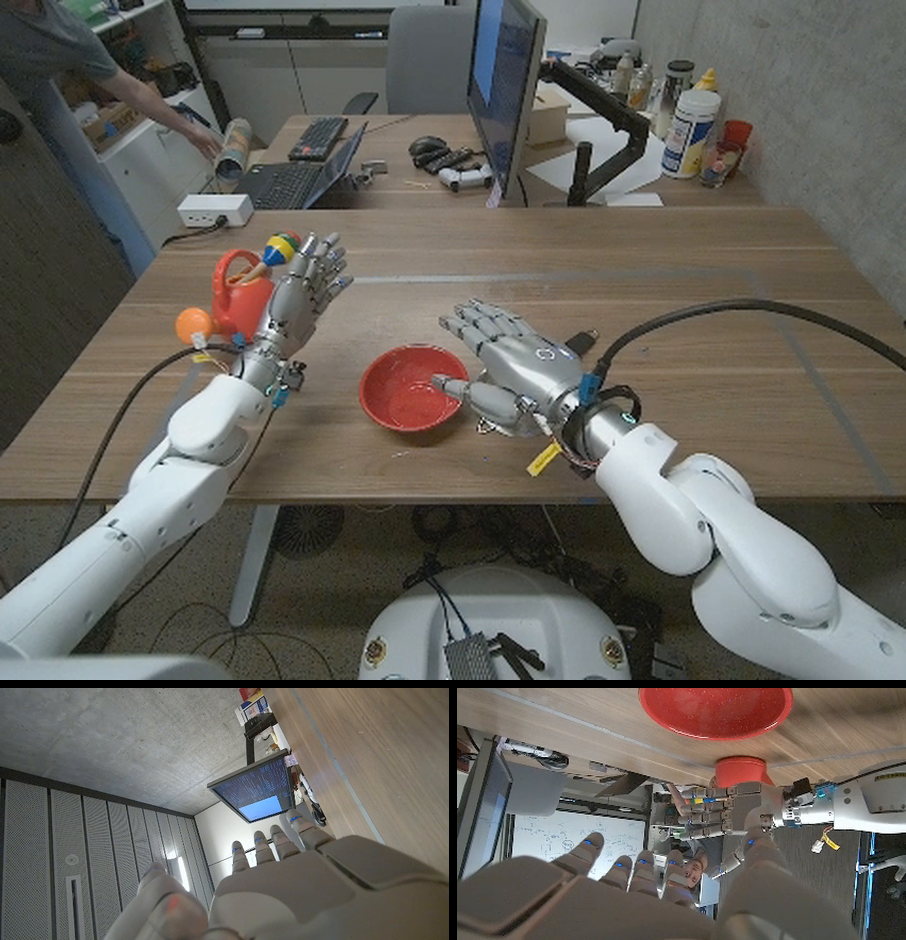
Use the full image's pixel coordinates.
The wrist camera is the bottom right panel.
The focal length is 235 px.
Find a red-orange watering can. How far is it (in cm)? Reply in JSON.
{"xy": [742, 772], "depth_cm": 57.2}
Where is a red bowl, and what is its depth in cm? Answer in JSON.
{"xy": [715, 691], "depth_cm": 30.2}
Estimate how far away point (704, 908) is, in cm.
227.0
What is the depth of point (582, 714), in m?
0.428
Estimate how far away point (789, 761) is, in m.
0.578
